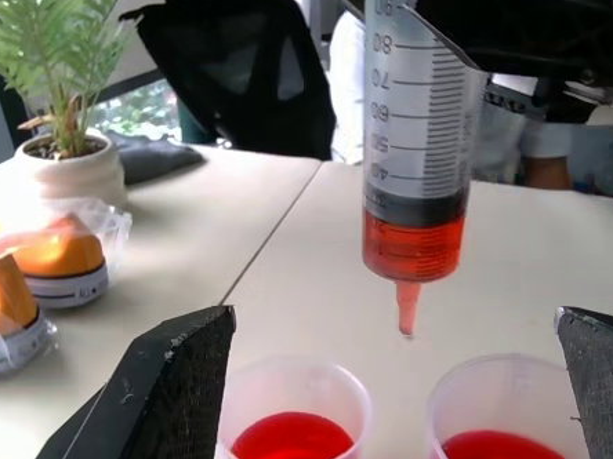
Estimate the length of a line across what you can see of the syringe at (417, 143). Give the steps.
Physical size: about 3.6 cm
Endpoints: (365, 143), (473, 144)
Size in pixels = sqrt((473 - 365)^2 + (144 - 143)^2) = 108 px
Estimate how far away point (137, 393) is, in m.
0.067
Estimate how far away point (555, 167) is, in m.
1.043
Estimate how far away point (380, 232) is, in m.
0.203
